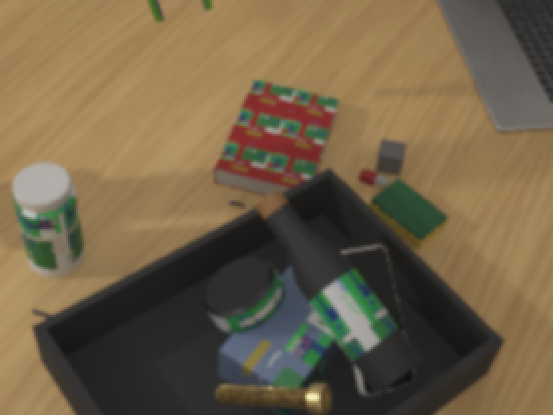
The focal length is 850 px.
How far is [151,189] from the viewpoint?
1.11 meters

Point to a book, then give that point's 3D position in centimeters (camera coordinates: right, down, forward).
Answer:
[275, 139], at (-0.1, -9.2, 114.4)

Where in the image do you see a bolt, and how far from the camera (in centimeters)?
(279, 395), 85.7 centimeters

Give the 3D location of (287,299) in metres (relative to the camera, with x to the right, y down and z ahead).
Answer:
(0.013, 0.102, 0.943)

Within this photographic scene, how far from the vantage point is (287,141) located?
1143 mm

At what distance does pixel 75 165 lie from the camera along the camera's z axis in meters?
1.13

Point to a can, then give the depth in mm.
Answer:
(245,293), 897 mm

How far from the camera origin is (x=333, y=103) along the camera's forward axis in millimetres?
1197

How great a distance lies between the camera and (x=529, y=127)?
121.9 centimetres

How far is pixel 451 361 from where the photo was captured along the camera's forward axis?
974mm

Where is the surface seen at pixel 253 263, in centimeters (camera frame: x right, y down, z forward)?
(-2.5, 6.1, 92.7)

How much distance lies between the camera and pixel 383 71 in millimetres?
1292

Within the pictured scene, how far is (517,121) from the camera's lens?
1224 mm

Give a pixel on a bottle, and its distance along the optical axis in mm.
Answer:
[341, 299], 865 mm
